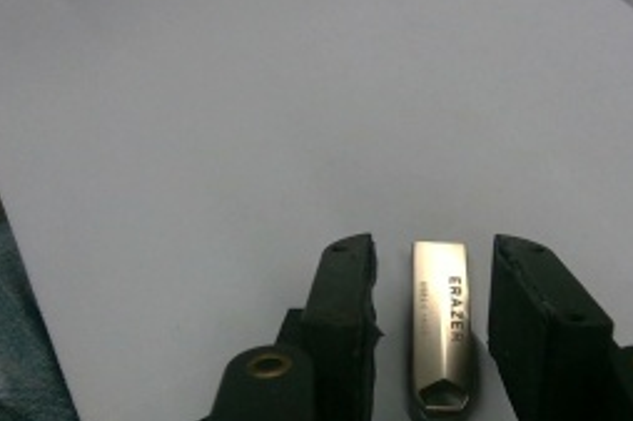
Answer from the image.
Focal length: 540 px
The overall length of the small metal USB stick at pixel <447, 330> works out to 3.7 cm.
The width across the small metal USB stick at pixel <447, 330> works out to 1.2 cm.
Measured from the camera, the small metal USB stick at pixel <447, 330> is 11.0 cm away.
